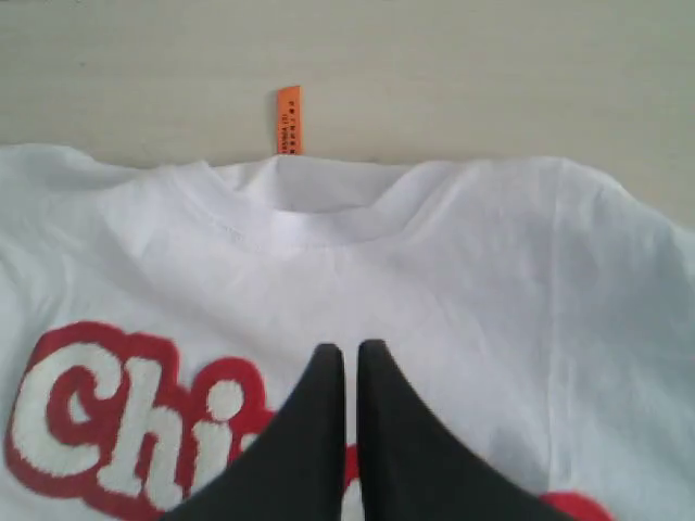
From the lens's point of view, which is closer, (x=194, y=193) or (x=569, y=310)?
(x=569, y=310)

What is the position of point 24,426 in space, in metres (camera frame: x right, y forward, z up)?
(-0.174, 0.292, -0.101)

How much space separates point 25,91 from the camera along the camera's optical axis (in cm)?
36.5

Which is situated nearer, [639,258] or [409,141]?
[639,258]

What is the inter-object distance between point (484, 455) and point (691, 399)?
0.268 feet

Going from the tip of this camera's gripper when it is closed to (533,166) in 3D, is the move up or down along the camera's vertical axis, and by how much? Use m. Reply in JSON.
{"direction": "up", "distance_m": 0.064}

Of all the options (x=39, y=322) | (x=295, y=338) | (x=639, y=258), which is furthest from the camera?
(x=39, y=322)

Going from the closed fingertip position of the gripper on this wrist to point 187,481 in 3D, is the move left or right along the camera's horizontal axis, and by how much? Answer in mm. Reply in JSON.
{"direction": "left", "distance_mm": 78}

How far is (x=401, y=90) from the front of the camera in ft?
0.947

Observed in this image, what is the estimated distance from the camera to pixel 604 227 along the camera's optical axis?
218 mm

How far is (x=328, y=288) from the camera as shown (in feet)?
0.878

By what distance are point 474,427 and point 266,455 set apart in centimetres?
17.3

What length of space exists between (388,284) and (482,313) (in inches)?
1.81

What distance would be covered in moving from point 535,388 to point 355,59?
0.639 feet

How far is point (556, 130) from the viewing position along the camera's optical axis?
10.32 inches

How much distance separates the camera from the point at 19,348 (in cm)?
31.0

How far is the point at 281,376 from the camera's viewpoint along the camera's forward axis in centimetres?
26.3

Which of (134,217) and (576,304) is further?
(134,217)

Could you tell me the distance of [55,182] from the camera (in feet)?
1.100

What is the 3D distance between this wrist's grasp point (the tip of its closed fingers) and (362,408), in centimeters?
2.8

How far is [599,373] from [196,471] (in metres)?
0.190

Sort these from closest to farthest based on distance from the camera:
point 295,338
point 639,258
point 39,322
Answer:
point 639,258 → point 295,338 → point 39,322

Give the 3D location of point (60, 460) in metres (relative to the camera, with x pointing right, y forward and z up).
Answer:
(-0.149, 0.282, -0.116)

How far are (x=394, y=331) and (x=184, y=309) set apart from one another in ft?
0.378

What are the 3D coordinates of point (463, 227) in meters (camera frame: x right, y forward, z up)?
(0.055, 0.252, 0.005)

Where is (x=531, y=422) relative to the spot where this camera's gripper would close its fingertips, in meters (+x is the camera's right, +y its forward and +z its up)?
(0.075, 0.102, -0.042)

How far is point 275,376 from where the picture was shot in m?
0.264
